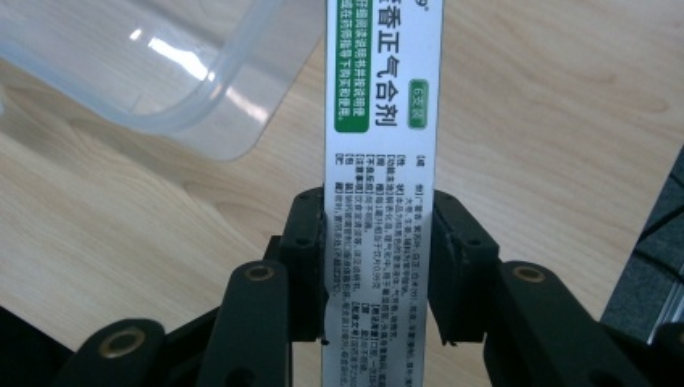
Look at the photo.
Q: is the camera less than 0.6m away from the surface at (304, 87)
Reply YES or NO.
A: YES
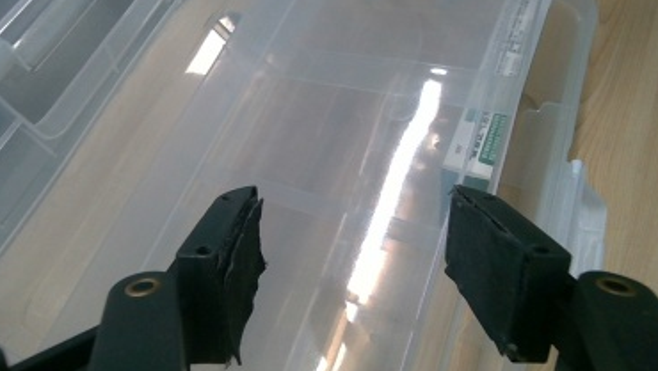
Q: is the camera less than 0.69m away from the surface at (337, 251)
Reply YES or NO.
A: YES
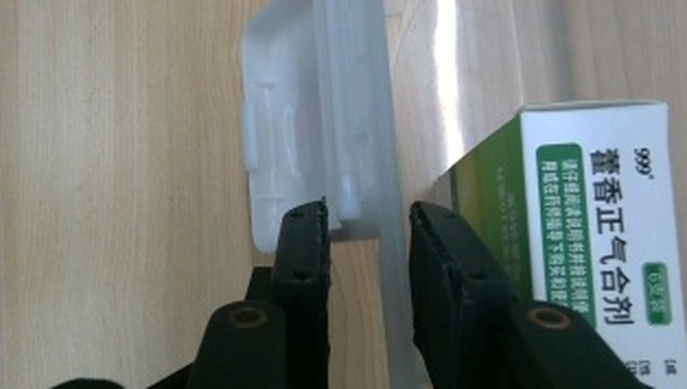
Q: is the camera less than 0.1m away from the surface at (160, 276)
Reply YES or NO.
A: NO
